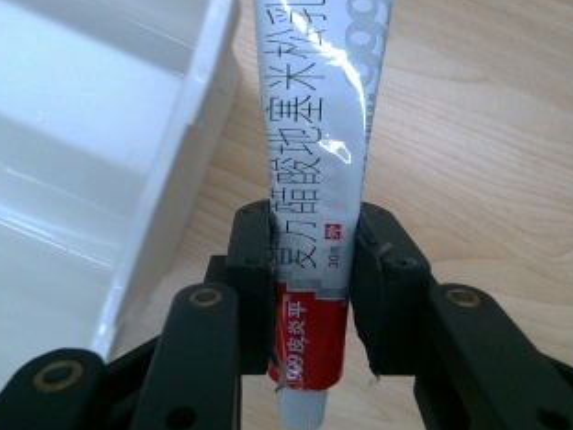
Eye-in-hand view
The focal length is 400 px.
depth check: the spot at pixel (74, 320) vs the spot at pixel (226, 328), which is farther spot at pixel (74, 320)
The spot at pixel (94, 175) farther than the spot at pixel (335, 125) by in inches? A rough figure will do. 7
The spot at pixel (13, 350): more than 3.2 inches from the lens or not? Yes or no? yes
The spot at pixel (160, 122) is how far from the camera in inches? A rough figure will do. 10
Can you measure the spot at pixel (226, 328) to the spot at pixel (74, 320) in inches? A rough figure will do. 9
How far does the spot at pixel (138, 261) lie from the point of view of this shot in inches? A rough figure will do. 5
